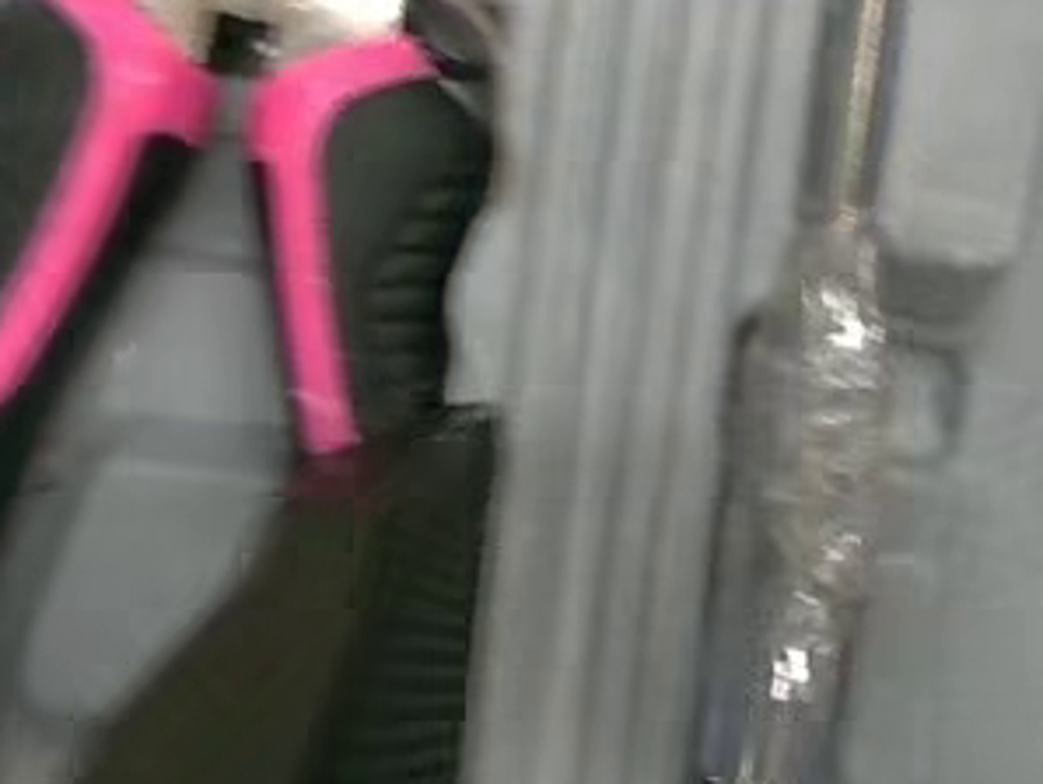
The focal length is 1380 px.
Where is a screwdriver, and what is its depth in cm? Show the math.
Pixel: (817, 379)
Edge pixels: (747, 384), (886, 400)
Apparent size = √((886 − 747)² + (400 − 384)²) = 140 px
Actual size ≈ 1.5 cm
Distance from the camera = focal length × actual size ÷ apparent size = 1380 × 1.5 ÷ 140 = 14.8 cm
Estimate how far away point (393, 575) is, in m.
0.08
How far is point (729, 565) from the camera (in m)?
0.14
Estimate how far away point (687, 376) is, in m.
0.13
